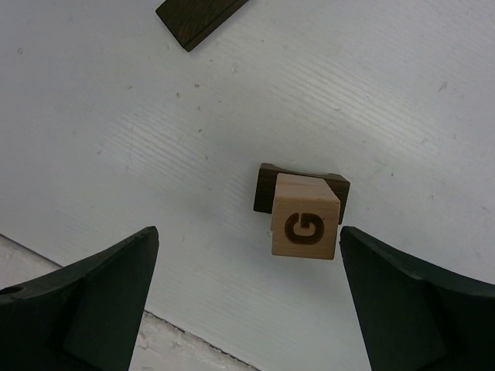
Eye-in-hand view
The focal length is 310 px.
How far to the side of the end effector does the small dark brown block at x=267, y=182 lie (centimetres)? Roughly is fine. 1 cm to the right.
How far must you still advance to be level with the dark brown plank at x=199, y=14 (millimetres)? 130 mm forward.
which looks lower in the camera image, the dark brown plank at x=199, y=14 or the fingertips In the camera image, the fingertips appear lower than the dark brown plank at x=199, y=14.
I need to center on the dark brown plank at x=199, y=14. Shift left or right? Left.
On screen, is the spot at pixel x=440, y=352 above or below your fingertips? The spot at pixel x=440, y=352 appears below the fingertips in the picture.
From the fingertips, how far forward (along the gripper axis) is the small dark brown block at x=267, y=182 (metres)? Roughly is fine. Estimated 0.05 m.
